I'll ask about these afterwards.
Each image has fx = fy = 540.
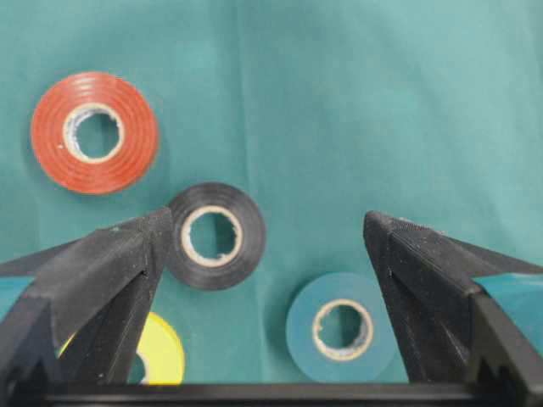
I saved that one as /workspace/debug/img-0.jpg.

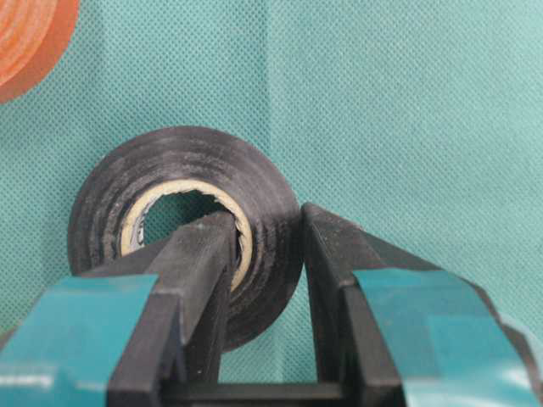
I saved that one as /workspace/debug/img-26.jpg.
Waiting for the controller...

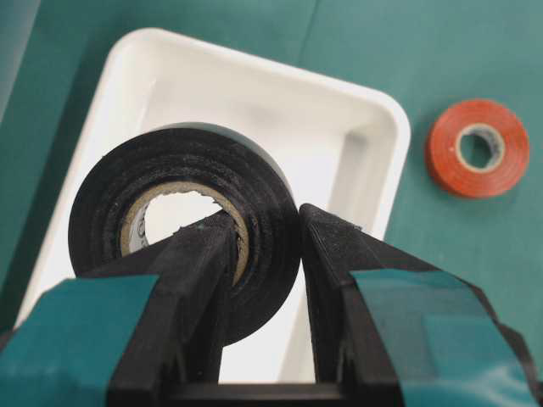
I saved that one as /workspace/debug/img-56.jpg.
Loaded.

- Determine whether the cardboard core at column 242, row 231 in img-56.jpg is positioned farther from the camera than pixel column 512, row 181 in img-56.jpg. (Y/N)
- N
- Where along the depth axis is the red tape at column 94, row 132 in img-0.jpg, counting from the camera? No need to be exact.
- 353 millimetres
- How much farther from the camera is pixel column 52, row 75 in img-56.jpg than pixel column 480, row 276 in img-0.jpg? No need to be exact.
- 334 millimetres
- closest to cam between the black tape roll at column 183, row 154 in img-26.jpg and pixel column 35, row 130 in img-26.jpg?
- the black tape roll at column 183, row 154 in img-26.jpg
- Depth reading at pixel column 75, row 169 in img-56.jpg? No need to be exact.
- 385 millimetres
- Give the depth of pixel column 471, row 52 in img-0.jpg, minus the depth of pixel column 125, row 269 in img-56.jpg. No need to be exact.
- 267 millimetres
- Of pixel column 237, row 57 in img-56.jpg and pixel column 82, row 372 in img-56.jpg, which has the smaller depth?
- pixel column 82, row 372 in img-56.jpg
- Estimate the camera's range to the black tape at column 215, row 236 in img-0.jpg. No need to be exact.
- 357 millimetres
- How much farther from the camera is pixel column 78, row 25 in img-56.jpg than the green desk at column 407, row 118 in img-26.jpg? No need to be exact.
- 273 millimetres
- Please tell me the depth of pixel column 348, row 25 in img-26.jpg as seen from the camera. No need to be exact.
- 167 millimetres
